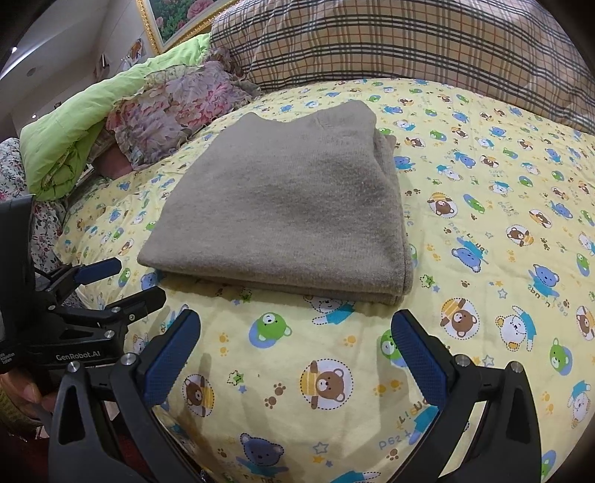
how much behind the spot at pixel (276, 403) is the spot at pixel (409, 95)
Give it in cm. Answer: 22
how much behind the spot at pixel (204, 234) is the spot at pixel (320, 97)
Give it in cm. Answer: 25
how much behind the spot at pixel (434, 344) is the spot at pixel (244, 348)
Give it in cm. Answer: 6
